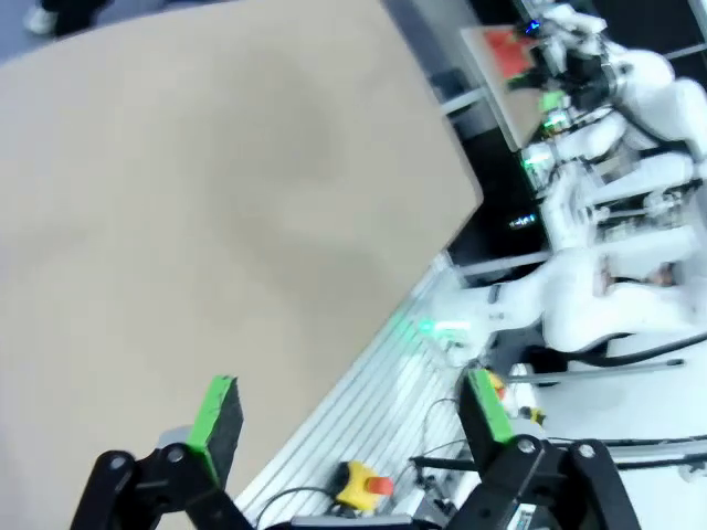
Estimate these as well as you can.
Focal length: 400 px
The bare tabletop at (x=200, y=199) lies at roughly 0.46 metres from the camera.
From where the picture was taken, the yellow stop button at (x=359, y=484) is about 0.67 metres away.
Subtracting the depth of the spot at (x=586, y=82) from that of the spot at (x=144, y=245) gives -0.11 metres.
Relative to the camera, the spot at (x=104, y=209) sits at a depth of 0.37 metres.
